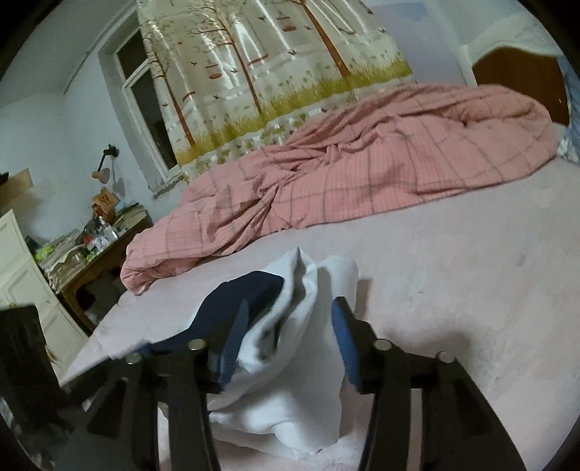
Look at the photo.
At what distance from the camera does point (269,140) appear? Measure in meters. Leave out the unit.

1.050

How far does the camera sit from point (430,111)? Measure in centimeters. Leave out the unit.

46.5

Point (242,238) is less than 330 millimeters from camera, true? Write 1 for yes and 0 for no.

0

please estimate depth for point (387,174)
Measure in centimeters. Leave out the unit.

43.6

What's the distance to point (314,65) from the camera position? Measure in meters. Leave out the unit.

0.774

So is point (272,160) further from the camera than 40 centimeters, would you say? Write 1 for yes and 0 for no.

1

